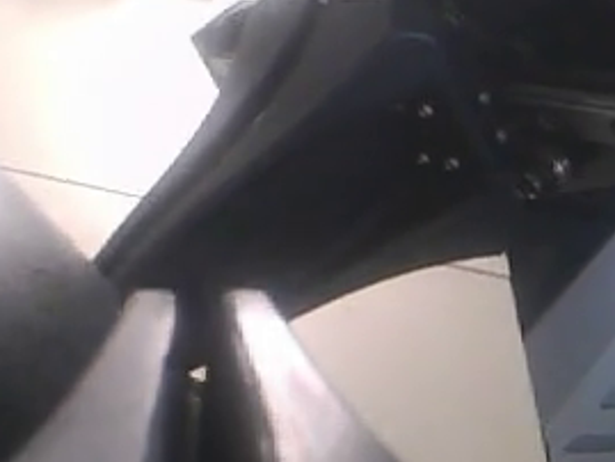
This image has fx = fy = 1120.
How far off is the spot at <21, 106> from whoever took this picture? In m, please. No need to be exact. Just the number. 0.89
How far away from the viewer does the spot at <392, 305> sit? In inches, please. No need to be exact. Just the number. 29
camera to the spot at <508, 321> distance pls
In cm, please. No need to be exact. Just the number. 75
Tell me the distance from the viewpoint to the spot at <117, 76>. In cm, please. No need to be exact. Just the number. 96
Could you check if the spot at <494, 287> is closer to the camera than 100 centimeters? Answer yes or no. yes
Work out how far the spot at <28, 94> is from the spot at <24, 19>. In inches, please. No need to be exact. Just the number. 6
